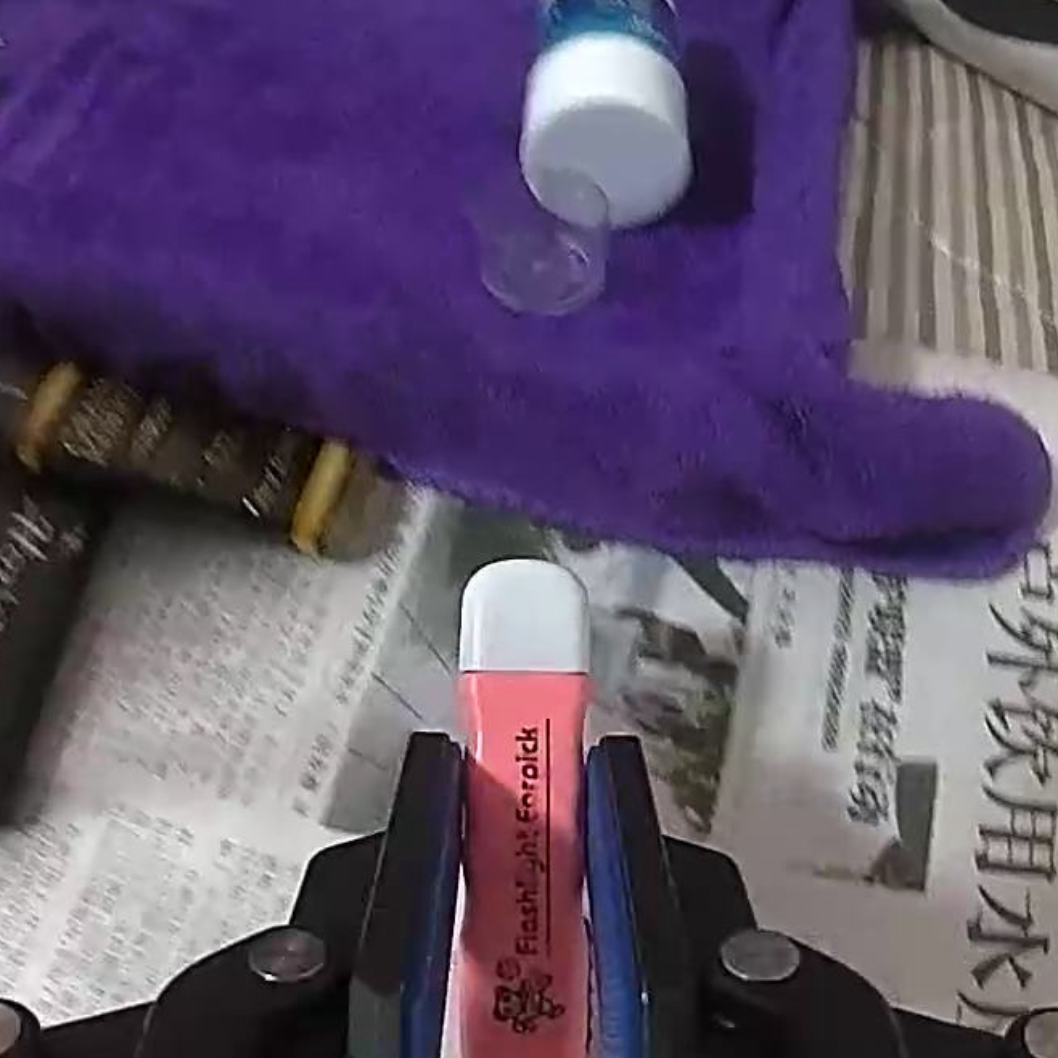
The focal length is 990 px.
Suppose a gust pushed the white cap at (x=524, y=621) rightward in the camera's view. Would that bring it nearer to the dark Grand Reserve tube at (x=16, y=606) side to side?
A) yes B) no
B
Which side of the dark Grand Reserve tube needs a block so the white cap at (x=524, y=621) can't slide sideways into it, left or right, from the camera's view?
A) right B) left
A
